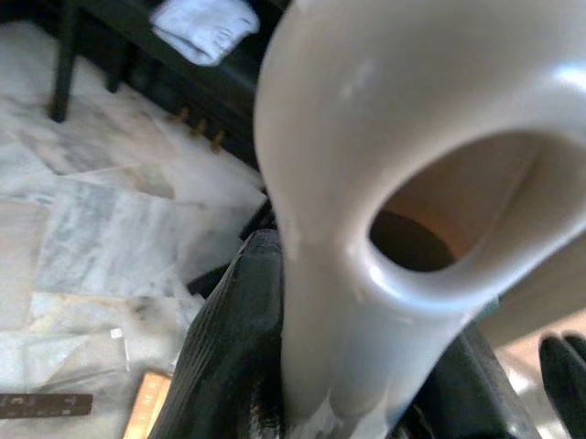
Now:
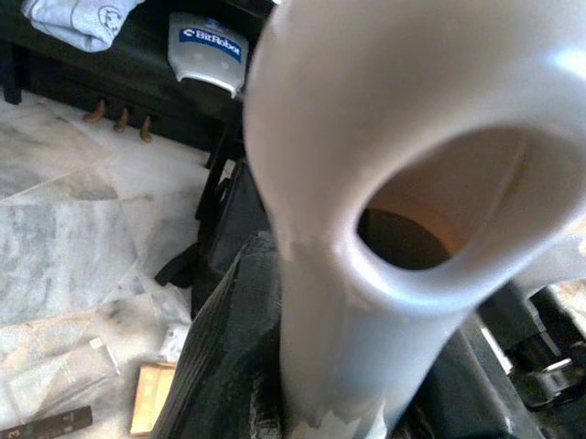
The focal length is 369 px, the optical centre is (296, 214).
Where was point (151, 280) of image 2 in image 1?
[183, 286]
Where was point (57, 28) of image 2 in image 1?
[173, 37]
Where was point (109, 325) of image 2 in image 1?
[133, 319]
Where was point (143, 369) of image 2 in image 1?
[148, 374]
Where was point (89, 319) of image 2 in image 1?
[116, 307]
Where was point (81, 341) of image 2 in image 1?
[103, 327]
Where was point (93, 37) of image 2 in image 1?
[202, 51]
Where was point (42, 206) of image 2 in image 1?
[107, 188]
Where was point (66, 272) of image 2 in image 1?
[109, 255]
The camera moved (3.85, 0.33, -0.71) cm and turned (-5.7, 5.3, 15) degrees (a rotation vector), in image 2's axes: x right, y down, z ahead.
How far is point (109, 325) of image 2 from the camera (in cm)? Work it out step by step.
Match in image 1: (133, 319)
Lens distortion: small
Corrected for the turn = (133, 319) rotated by (5.7, -5.3, -15) degrees = (125, 327)
Shift in x = 125 - 109 = 16 px
Pixels from centre = 125 - 296 = -171 px
Depth = (focal length · move right - pixels from centre · move ahead) / shift = (369 · 3.85 - (-171) · (-0.71)) / 16 = (1420.65 - 121.41) / 16 = 1299.24 / 16 = 81.2 cm
